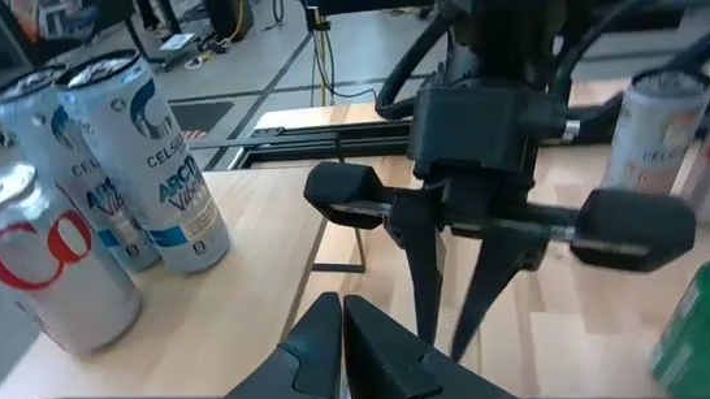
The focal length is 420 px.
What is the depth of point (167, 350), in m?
0.28
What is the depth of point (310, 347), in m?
0.07
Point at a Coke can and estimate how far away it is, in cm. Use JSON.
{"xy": [20, 234], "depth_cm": 22.6}
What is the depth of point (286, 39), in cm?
372.9
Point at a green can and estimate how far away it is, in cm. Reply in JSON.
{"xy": [684, 348], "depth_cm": 28.9}
